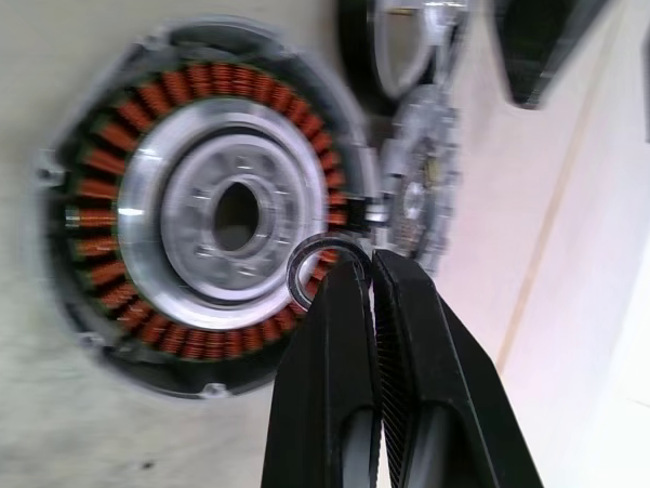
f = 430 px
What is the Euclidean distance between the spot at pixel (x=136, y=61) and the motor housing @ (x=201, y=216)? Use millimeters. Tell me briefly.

~39 mm

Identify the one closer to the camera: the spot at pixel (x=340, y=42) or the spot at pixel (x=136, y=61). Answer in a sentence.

It's the spot at pixel (x=136, y=61).

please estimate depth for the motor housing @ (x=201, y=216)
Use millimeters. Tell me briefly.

Roughly 111 mm from the viewpoint.

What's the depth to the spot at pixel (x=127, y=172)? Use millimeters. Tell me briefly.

Roughly 97 mm from the viewpoint.

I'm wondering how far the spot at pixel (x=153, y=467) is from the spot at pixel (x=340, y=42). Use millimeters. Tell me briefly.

approx 144 mm

